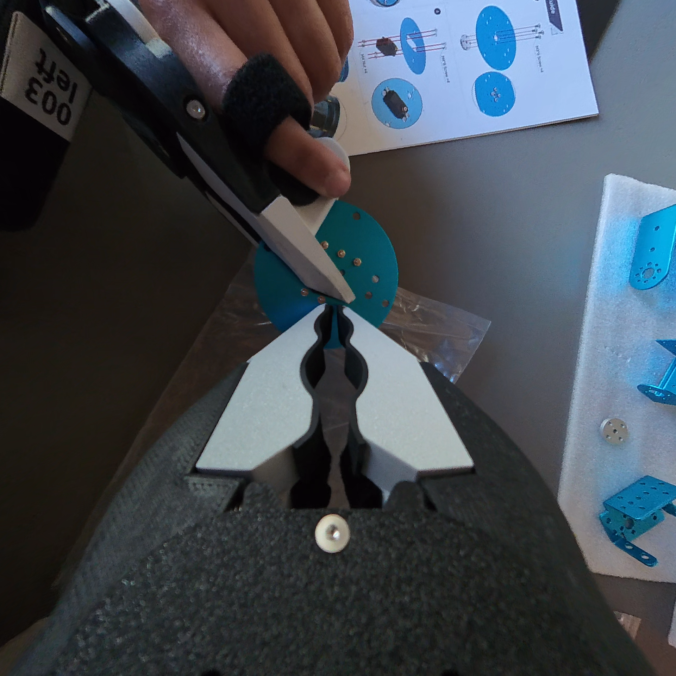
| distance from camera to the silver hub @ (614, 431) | 22.0 centimetres |
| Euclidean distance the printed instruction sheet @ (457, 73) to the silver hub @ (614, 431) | 30.6 centimetres |
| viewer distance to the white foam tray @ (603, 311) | 22.6 centimetres |
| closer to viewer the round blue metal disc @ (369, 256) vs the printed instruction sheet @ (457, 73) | the round blue metal disc |
